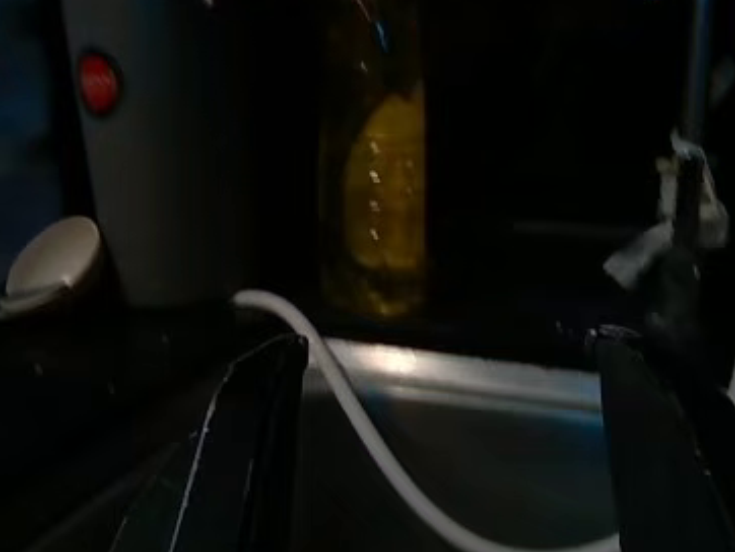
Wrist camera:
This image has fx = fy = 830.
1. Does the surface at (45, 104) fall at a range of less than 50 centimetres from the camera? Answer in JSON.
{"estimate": false}
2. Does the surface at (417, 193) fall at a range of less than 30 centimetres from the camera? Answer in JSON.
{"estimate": false}
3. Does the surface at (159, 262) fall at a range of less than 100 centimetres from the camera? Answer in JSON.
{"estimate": true}
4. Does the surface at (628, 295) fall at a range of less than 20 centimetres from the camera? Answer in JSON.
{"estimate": false}
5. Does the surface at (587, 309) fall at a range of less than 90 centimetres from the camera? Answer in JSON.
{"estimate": true}
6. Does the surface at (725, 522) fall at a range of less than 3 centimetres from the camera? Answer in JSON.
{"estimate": false}
